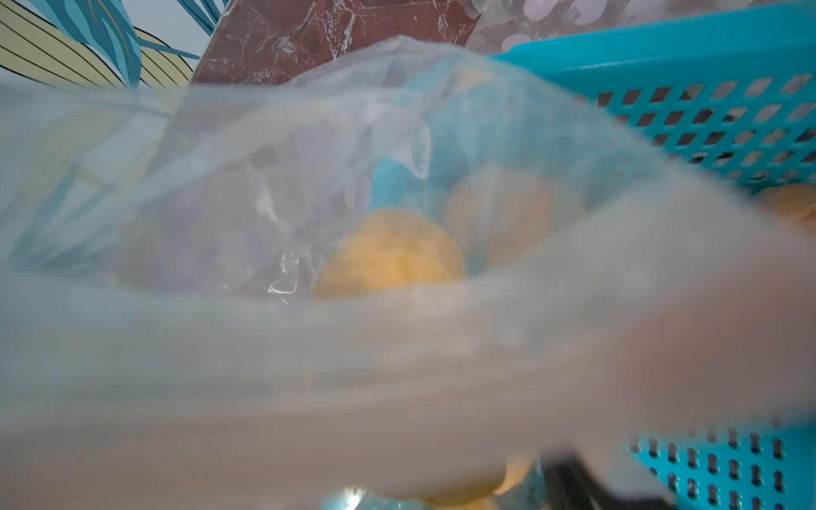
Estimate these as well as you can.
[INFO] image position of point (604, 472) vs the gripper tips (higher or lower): lower
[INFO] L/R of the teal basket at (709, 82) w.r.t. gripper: right
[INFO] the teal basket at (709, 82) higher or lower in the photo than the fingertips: higher
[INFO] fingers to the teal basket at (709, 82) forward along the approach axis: 7.3 cm
